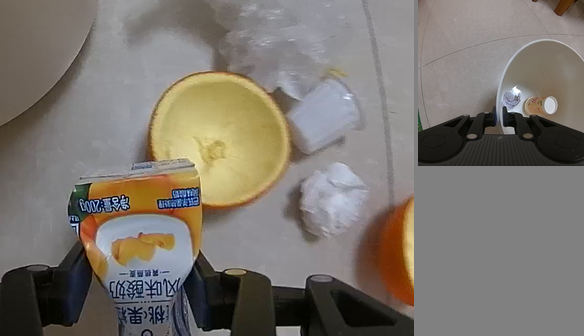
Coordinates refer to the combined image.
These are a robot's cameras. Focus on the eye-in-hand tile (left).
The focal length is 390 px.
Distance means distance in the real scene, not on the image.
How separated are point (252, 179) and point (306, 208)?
0.052 m

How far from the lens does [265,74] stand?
22.7 centimetres

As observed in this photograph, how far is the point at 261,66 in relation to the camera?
0.225m

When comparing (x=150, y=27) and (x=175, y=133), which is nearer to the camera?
(x=175, y=133)

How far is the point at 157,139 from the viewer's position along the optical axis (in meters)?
0.194

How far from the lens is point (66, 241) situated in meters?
0.222

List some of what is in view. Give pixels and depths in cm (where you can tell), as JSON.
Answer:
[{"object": "orange-and-white yogurt carton", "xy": [140, 223], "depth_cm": 11.3}, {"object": "small clear tub", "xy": [324, 114]}, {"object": "white tissue ball", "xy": [332, 198], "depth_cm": 23.3}]

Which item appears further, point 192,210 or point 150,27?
point 150,27

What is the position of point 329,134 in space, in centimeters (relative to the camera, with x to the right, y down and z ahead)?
(7.8, -2.1, 23.9)

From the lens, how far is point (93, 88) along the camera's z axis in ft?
0.791

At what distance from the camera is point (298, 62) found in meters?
0.220

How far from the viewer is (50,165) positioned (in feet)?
0.750

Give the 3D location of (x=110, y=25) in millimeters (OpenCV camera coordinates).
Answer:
(-63, -98, 250)

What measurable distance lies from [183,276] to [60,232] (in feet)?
0.454

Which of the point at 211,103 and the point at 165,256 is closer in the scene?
the point at 165,256

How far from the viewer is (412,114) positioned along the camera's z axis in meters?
0.280

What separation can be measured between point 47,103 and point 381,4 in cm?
28.2
